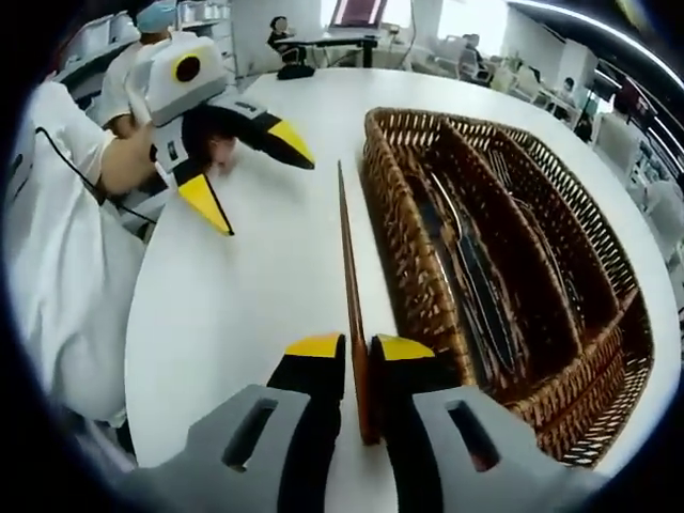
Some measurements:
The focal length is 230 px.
| d(the table @ (235, 310), the long utensil @ (351, 289)) | 7.8 cm |
| d(the tray @ (503, 266), the point at (465, 128)) | 16.7 cm |
| d(the point at (533, 167), the point at (377, 102)) | 28.6 cm |
| d(the point at (409, 239), the point at (352, 320)) | 5.6 cm |
| d(the point at (367, 86), the point at (406, 98)) | 10.7 cm |
| the long utensil @ (351, 289) camera range | 14.0 cm |
| nearer the camera, the point at (465, 128) or the tray @ (503, 266) | The tray @ (503, 266) |
| more distant: the point at (367, 86) or the table @ (235, 310) | The point at (367, 86) |
